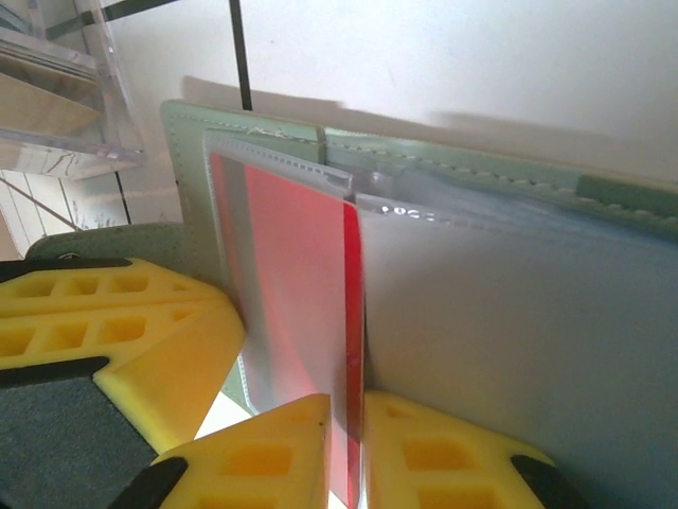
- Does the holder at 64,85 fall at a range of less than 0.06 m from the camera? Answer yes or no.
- no
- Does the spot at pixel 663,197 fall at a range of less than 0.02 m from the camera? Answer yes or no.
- no
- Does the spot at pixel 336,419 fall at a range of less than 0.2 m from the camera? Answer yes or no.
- yes
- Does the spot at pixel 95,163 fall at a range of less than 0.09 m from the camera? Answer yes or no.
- no
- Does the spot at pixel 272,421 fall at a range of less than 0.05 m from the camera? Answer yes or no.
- no
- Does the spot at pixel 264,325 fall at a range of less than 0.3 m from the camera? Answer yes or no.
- yes
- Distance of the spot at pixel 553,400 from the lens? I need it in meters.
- It's roughly 0.064 m from the lens.
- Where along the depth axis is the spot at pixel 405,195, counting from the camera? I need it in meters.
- 0.070 m or so.
